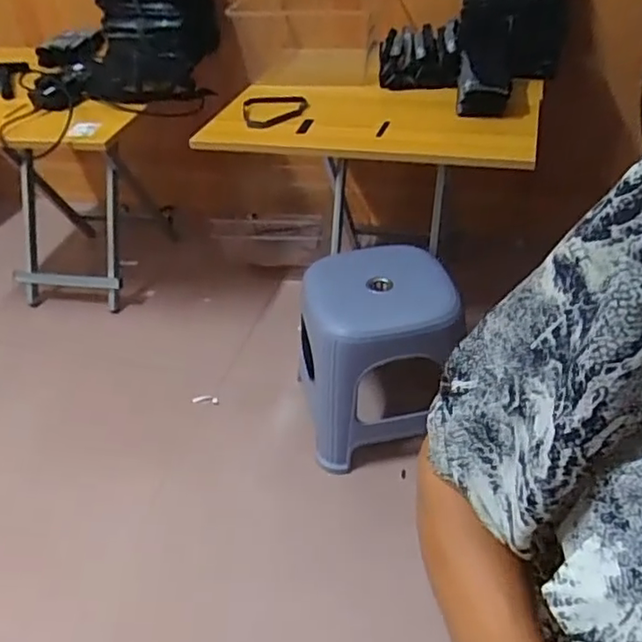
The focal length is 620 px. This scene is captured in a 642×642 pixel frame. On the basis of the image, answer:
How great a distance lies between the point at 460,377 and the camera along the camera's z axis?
0.330m

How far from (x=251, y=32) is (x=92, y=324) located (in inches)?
32.24

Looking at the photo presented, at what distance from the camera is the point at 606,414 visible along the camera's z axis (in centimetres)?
21.6

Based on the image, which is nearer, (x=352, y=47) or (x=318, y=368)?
(x=318, y=368)

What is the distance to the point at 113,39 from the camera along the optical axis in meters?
1.435

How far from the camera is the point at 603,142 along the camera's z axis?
140.8cm

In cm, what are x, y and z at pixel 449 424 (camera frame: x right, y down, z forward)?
(7.2, 5.8, 34.0)

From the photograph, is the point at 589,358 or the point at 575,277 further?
the point at 575,277

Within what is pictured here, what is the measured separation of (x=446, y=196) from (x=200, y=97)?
0.583 meters

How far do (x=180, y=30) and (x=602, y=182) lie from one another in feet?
3.367

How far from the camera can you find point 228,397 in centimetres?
131.6

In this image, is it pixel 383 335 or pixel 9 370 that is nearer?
pixel 383 335

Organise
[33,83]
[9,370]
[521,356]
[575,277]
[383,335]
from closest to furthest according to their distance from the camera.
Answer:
1. [575,277]
2. [521,356]
3. [383,335]
4. [33,83]
5. [9,370]

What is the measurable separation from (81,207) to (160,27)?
0.849m

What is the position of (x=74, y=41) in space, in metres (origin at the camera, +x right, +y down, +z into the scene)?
(-0.571, -0.648, 1.475)

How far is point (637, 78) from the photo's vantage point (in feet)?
4.365

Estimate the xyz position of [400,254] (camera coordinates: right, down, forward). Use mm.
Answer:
(147, -122, 1134)

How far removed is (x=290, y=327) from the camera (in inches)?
57.02

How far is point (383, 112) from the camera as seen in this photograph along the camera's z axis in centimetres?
114.0

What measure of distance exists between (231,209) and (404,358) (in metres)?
0.991

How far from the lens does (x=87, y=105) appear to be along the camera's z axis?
4.080ft

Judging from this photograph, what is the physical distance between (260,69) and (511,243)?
2.392 feet

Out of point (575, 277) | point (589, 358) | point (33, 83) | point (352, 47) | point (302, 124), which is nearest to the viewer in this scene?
point (589, 358)
